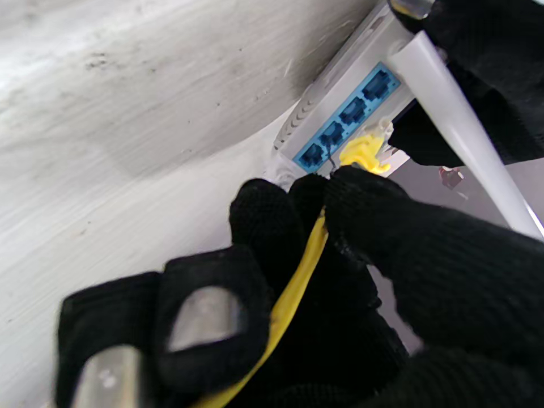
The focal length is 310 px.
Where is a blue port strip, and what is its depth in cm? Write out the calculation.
Location: (379, 84)
Opposite edges: (336, 110), (356, 129)
Apparent span = √((356 − 336)² + (129 − 110)²) = 28 px
True span ≈ 1.3 cm
Depth = focal length × true span / apparent span = 310 × 1.3 / 28 = 14.4 cm
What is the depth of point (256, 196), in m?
0.096
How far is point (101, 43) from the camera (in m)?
0.097
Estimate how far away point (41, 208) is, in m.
0.131
